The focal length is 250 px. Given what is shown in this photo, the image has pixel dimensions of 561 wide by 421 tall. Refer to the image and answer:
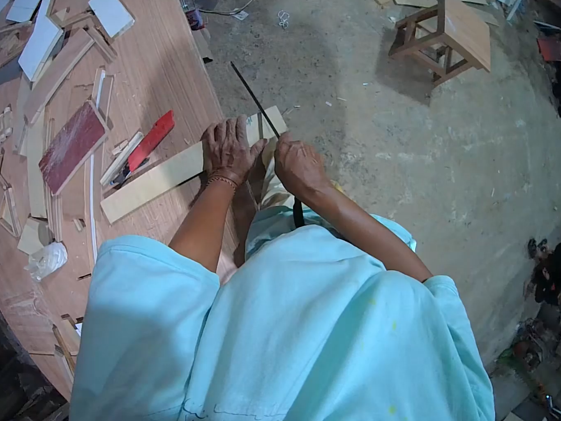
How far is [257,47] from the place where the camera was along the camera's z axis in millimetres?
1068

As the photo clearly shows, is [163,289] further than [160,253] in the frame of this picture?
No

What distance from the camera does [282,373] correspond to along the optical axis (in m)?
0.134

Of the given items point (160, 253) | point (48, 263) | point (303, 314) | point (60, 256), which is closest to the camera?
point (303, 314)

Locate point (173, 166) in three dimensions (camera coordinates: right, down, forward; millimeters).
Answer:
(-196, -82, 434)

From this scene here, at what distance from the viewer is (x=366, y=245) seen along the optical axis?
0.307m

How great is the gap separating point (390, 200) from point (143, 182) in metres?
1.232

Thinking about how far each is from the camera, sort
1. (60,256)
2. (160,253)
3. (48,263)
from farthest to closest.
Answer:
(60,256)
(48,263)
(160,253)

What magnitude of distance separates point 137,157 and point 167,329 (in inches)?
14.50

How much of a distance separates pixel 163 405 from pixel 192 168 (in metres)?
0.397

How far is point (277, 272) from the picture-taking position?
22.9 cm

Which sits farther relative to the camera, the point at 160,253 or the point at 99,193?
the point at 99,193

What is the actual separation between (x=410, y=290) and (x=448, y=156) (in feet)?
4.743

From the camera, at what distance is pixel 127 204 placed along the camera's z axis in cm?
44.2

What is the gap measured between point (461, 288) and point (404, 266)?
6.157 feet

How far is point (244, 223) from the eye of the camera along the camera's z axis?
18.98 inches

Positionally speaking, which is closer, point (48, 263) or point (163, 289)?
point (163, 289)

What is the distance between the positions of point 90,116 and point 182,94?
202 millimetres

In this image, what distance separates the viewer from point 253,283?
21.9 centimetres

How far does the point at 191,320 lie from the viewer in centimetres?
18.1

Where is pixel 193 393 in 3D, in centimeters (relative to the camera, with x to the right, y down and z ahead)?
(-5.1, 11.5, 12.1)

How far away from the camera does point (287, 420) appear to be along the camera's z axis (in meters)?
0.125

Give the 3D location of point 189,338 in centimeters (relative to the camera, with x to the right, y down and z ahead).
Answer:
(-6.7, 9.7, 16.4)
